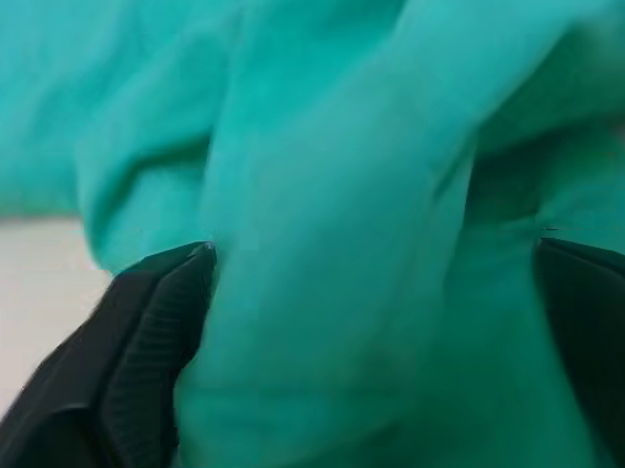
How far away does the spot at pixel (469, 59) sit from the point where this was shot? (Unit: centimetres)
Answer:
7.1 centimetres
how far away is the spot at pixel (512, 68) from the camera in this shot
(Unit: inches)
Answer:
2.7 inches
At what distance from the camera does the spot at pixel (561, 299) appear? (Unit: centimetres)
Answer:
8.5 centimetres
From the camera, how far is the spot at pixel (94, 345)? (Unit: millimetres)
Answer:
66 millimetres
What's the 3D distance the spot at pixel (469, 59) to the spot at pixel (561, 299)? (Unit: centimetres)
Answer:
4.5 centimetres
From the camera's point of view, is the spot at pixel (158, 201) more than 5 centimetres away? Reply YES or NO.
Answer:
YES
